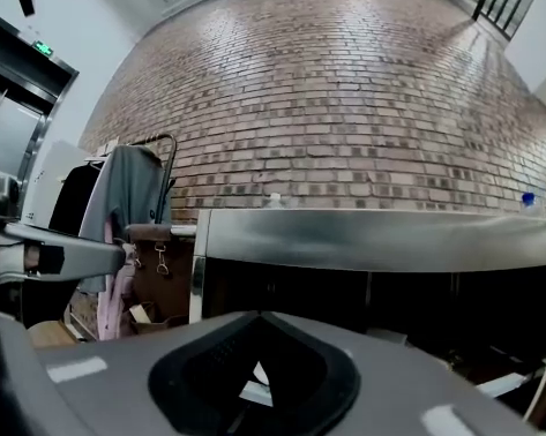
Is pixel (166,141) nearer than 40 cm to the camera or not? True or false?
false

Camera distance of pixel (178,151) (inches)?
37.2 in

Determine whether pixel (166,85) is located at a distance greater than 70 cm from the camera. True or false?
true

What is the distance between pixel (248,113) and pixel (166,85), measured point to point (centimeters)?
103.1 cm

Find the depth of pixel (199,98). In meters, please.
1.015 m

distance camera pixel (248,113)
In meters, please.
0.885 m

